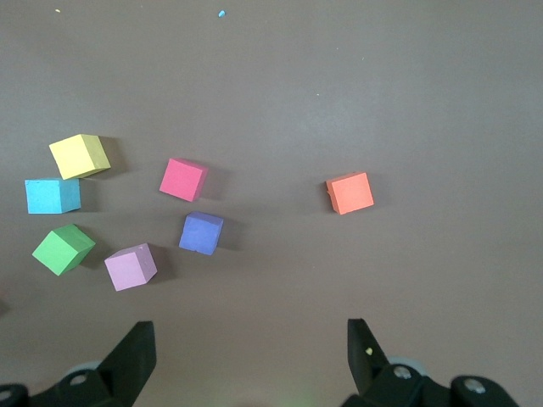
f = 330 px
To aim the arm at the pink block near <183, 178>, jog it one hundred forty millimetres left and fifty-eight millimetres up.
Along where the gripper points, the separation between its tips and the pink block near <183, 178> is four hundred twelve millimetres.
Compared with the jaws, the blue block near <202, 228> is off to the left.
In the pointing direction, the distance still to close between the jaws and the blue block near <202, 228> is four hundred sixteen millimetres.
